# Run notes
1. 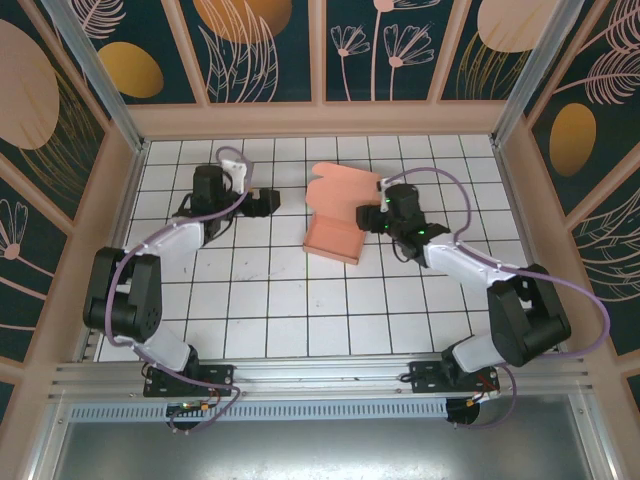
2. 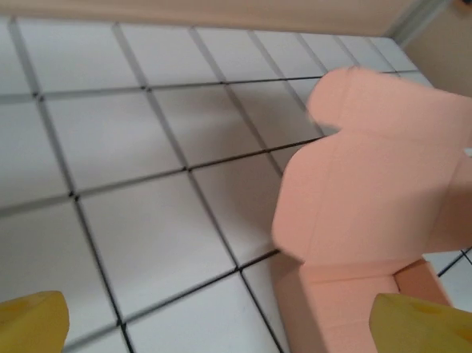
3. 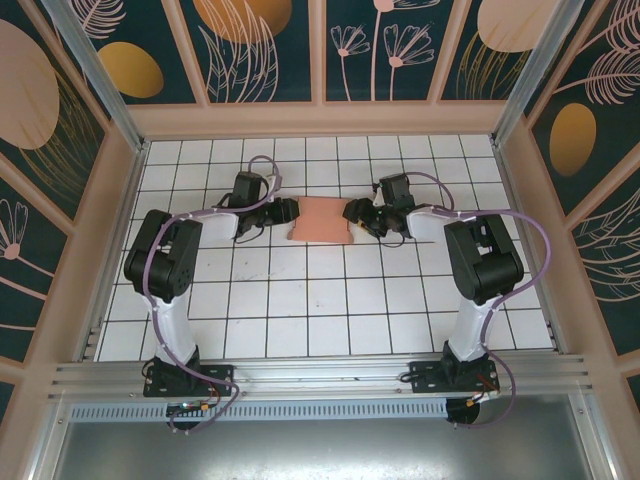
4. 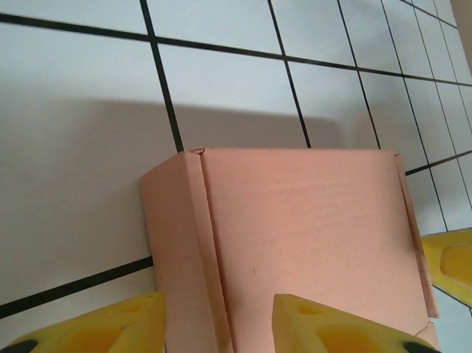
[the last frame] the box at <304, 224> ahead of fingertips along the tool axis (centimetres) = 3.8
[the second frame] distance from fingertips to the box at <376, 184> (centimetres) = 19.4
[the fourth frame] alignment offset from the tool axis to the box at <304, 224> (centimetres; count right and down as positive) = +3.4, -0.6
